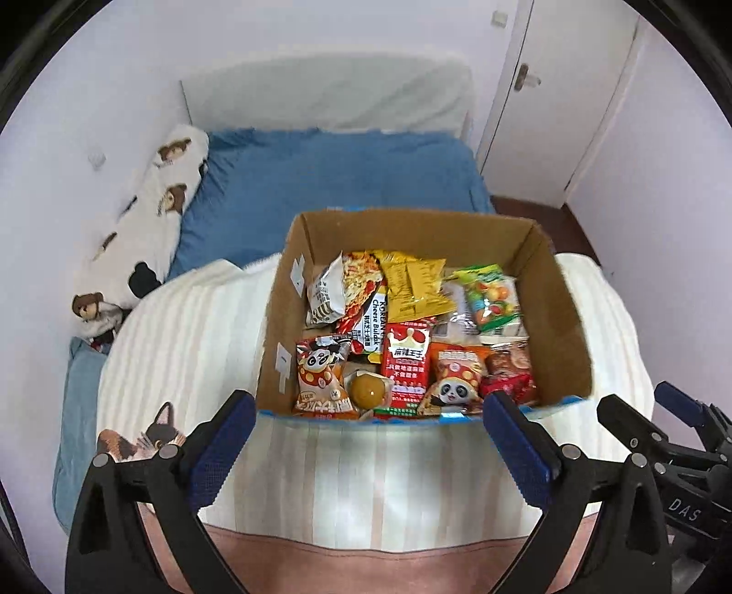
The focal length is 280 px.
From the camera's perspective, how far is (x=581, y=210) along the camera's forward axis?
161.0 cm

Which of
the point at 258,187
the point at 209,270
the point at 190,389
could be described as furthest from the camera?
the point at 258,187

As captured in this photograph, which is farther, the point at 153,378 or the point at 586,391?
the point at 153,378

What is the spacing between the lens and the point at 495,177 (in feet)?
5.460

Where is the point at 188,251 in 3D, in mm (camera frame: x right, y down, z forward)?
(-654, -210, 850)

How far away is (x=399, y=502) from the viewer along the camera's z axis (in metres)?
0.267

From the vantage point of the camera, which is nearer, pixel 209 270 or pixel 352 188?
pixel 209 270

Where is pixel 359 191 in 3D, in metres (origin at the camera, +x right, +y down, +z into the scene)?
(-0.038, -0.457, 1.015)

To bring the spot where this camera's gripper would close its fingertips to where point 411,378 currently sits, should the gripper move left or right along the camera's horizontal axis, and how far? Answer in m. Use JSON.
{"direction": "right", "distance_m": 0.050}

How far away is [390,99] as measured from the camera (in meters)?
1.140

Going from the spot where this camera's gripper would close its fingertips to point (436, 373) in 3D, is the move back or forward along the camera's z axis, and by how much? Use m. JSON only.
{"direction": "forward", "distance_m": 0.187}

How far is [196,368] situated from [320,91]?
1402mm

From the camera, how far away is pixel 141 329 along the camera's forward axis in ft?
1.119

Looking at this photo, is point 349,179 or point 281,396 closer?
point 281,396

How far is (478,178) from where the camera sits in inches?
42.79

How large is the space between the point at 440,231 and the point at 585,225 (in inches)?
81.20

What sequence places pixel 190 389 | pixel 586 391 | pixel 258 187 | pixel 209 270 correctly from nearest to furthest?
1. pixel 586 391
2. pixel 190 389
3. pixel 209 270
4. pixel 258 187

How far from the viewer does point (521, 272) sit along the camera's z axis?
387 millimetres

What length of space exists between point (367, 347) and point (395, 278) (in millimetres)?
92

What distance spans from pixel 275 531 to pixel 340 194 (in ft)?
3.409

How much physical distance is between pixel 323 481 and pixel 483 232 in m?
0.381

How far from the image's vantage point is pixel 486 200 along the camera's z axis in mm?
1020

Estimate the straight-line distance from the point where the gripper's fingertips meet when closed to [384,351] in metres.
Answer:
0.198

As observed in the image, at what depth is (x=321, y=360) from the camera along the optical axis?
30.9cm

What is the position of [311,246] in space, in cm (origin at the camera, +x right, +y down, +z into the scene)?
(-8.2, -9.1, 39.1)

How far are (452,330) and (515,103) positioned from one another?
1651 mm

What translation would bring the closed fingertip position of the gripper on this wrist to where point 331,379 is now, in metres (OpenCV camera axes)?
(-0.041, 0.041, 0.167)
